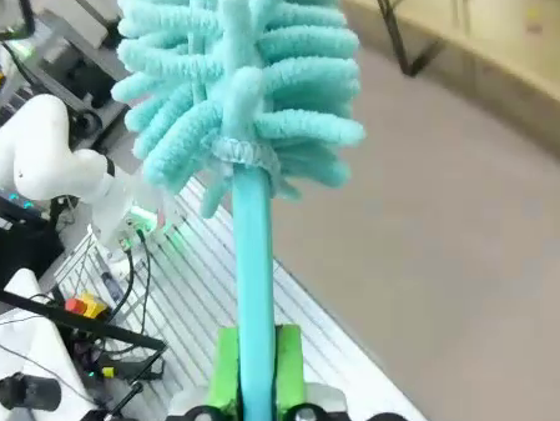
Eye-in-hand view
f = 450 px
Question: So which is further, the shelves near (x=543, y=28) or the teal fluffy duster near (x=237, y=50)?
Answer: shelves

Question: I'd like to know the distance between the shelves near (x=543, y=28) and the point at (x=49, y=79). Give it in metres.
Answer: 2.25

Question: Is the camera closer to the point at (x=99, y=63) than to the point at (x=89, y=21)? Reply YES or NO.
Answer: YES

